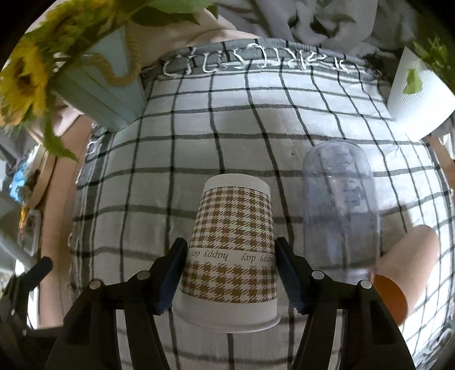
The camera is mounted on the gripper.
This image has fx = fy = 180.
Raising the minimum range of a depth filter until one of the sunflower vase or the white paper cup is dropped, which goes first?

The white paper cup

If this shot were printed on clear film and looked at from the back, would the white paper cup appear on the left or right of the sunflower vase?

Left

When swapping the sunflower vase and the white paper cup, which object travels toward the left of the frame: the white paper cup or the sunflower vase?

The white paper cup

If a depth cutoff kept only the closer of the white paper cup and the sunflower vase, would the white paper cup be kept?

Yes

